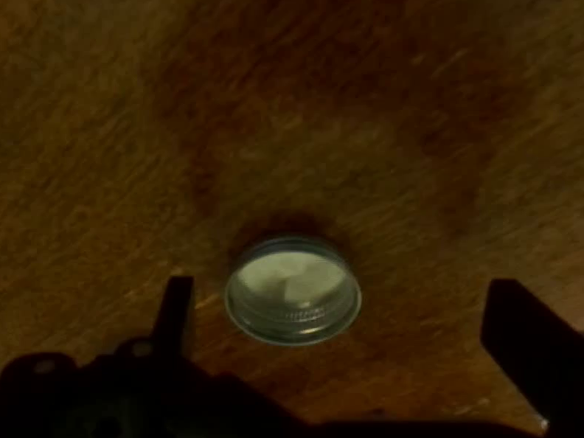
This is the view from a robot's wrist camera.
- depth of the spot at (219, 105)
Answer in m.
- 0.146 metres, roughly.
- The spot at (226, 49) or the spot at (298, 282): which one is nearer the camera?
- The spot at (226, 49).
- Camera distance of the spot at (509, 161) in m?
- Roughly 0.159 metres from the viewpoint.
